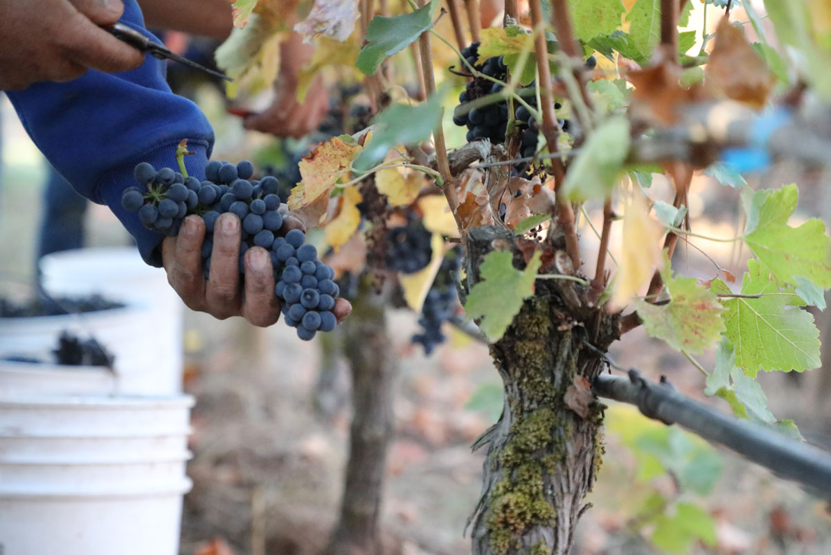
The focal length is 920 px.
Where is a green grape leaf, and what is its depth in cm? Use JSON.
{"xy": [769, 325], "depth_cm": 59.4}
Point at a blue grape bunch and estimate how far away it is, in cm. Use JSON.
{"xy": [257, 230], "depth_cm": 62.7}
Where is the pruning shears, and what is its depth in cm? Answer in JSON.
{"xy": [155, 48], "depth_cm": 72.8}
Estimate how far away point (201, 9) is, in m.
0.93
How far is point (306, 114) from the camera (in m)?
1.00
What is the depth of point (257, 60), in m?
0.90
